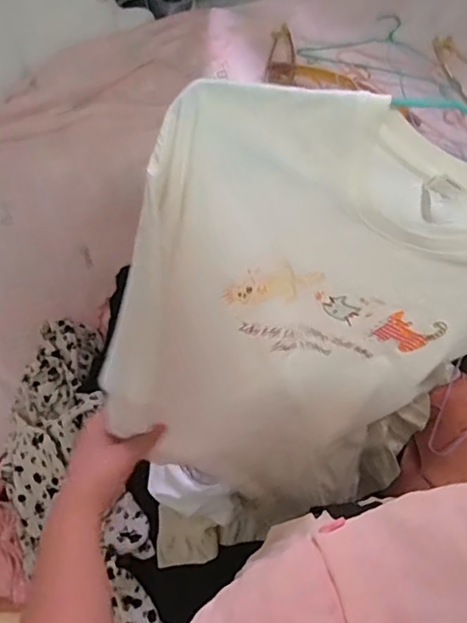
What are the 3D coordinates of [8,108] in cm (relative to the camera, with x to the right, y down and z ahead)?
(-46.8, -42.6, 112.7)

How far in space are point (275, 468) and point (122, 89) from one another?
35.79 inches

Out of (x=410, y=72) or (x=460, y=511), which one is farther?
(x=410, y=72)

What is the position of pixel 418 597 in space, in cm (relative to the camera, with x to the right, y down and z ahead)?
(7.8, 12.0, 22.0)

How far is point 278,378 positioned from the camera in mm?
561

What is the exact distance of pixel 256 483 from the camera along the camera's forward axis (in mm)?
608

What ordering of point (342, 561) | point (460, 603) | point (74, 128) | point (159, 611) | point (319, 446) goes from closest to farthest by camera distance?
1. point (460, 603)
2. point (342, 561)
3. point (319, 446)
4. point (159, 611)
5. point (74, 128)

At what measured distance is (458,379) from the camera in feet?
2.676

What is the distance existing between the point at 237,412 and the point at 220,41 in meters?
0.956

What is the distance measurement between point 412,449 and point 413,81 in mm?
785

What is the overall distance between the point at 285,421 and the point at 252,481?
8.1 cm

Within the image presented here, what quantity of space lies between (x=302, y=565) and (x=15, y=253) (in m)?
0.938

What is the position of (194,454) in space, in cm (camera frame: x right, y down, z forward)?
(-4.0, 14.8, 55.5)

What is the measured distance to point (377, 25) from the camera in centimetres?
118.4

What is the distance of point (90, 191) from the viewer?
1.078m

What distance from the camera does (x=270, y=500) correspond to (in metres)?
0.631

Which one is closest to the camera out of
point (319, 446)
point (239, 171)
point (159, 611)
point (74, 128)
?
point (239, 171)

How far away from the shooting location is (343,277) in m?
0.496

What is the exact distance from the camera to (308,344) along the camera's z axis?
0.562m

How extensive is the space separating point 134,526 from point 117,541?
3.1 centimetres

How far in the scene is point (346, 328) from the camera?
0.545 m

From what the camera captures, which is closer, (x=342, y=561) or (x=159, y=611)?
(x=342, y=561)

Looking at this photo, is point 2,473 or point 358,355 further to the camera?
point 2,473
